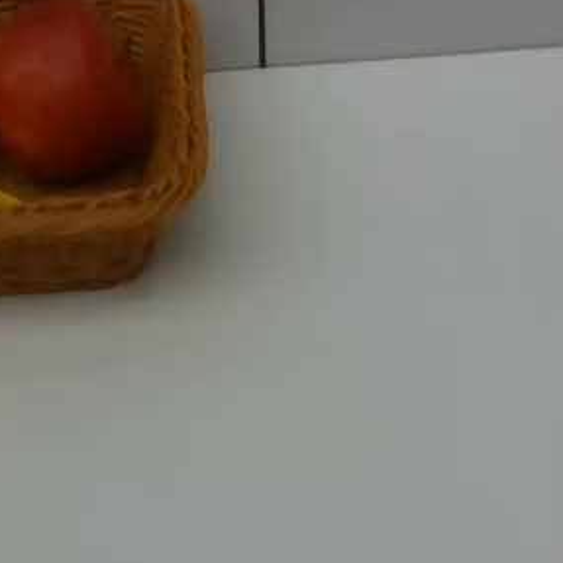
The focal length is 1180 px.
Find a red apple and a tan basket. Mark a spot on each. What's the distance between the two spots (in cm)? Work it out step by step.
Red apple: at (59, 104), depth ≈ 53.4 cm
Tan basket: at (77, 236), depth ≈ 48.7 cm
Offset across the image ≈ 6.6 cm
Depth offset = 53.4 - 48.7 = 4.7 cm
Total distance = sqrt(offset across the image^2 + depth offset^2) = sqrt(6.6^2 + 4.7^2) = 8.1 cm
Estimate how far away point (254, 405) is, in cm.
49.1
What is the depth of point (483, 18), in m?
0.649
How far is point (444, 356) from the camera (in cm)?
50.5
